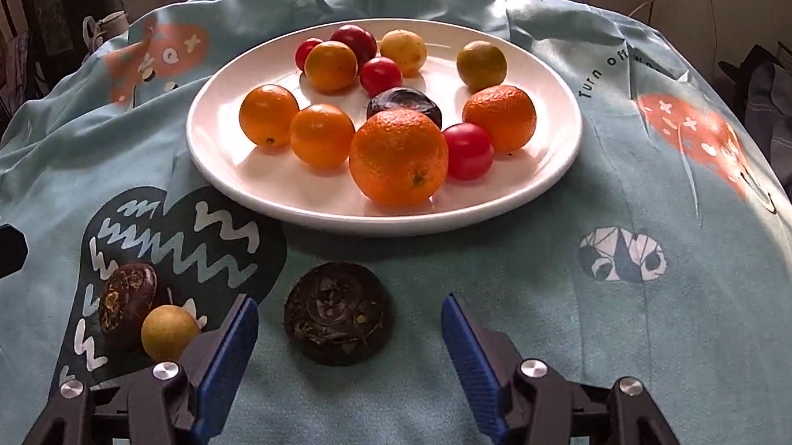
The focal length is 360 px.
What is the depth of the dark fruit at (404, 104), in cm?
21.4
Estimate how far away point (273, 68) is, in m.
0.277
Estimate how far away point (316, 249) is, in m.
0.166
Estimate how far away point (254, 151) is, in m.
0.212
